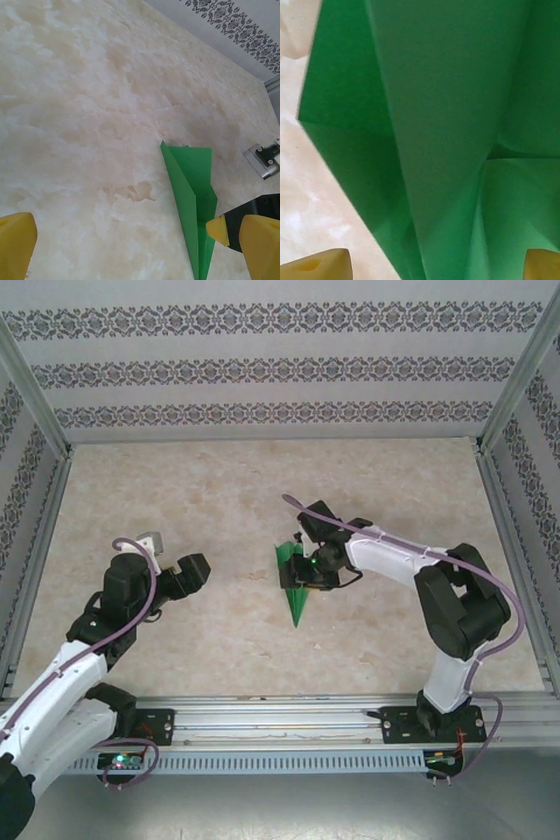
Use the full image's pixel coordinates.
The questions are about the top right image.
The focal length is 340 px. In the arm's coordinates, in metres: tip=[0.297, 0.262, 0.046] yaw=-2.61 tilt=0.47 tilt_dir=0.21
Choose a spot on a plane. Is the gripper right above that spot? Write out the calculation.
Plane: at (505, 99)
Spot straight below the gripper: (438, 266)
Offset right in the image ≈ 0.010 m
Offset up in the image ≈ 0.043 m
Image right, in the arm's axes = (cos(yaw), sin(yaw)) = (cos(-2.61), sin(-2.61)) = (-0.862, -0.507)
Image up, in the arm's axes = (-sin(yaw), cos(yaw)) = (0.507, -0.862)
Move = offset right · image right + offset up · image up = 0.010 · (-0.862, -0.507) + 0.043 · (0.507, -0.862) = (0.013, -0.042) m
Target = tip + move = (0.297, 0.262) + (0.013, -0.042) = (0.310, 0.220) m
Length of the move = √(0.013² + (-0.042)²) = 0.044 m
Lined up (within 0.02 m)? 0.044 ≥ 0.02, so no
